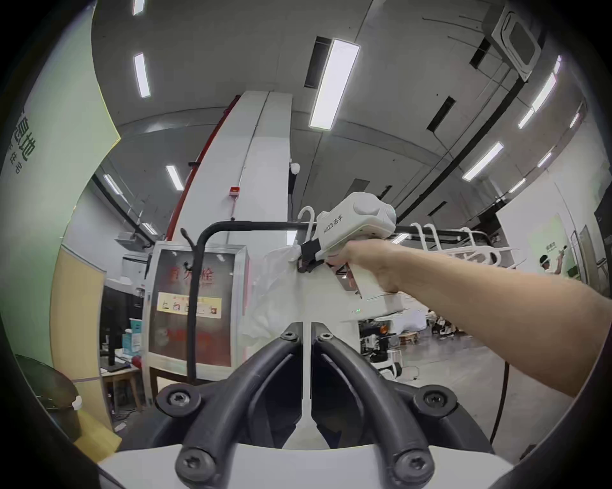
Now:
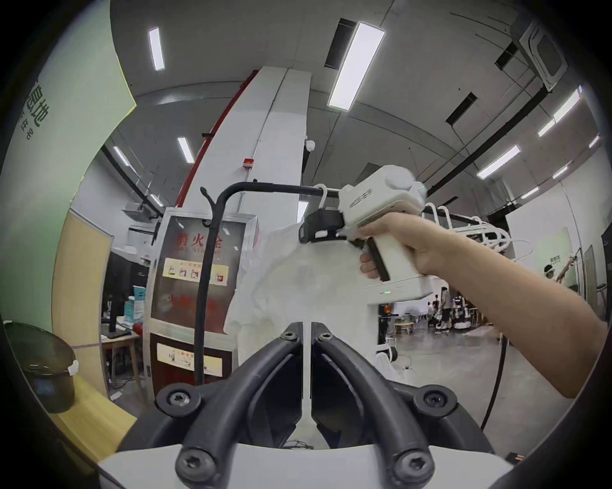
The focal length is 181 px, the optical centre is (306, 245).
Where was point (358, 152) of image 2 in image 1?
[344, 169]
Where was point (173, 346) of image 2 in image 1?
[172, 379]
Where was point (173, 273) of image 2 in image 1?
[167, 308]
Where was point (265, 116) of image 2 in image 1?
[249, 142]
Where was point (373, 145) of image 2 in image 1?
[358, 160]
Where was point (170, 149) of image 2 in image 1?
[159, 177]
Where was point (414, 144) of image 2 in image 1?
[398, 155]
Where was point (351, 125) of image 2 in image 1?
[335, 143]
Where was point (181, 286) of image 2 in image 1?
[176, 320]
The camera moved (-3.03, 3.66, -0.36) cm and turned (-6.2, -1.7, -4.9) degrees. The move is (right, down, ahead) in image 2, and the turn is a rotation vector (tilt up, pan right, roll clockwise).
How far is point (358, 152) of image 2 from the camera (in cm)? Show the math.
Same point in image 1: (344, 169)
Lens distortion: too large to triangulate
Depth ≈ 371.2 cm
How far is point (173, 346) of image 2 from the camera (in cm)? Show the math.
Same point in image 1: (172, 379)
Lens distortion: too large to triangulate
Depth ≈ 78.4 cm
